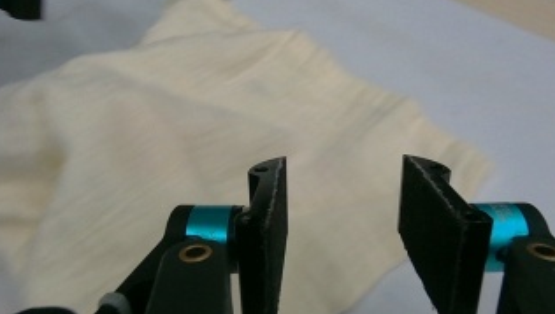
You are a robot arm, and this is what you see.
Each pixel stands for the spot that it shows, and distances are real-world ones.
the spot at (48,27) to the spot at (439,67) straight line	31.2 centimetres.
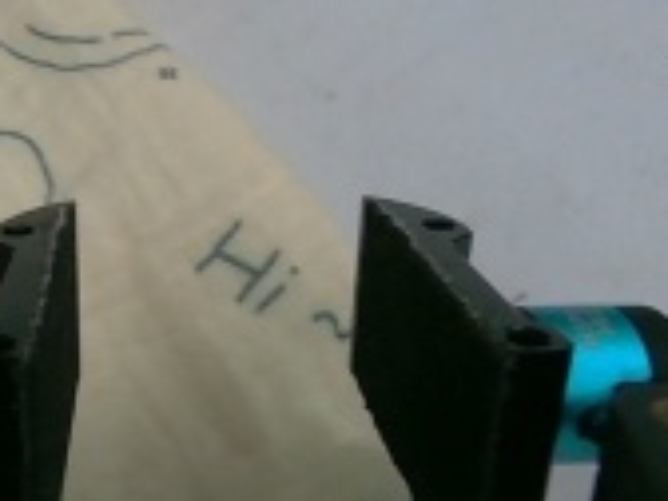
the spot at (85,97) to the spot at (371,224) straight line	7.5 centimetres.
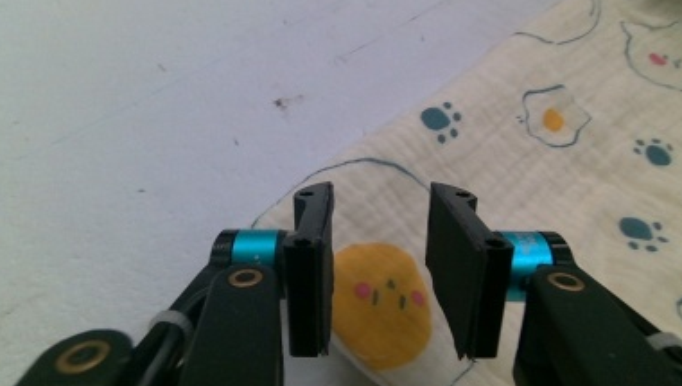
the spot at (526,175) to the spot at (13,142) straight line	19.8 centimetres.
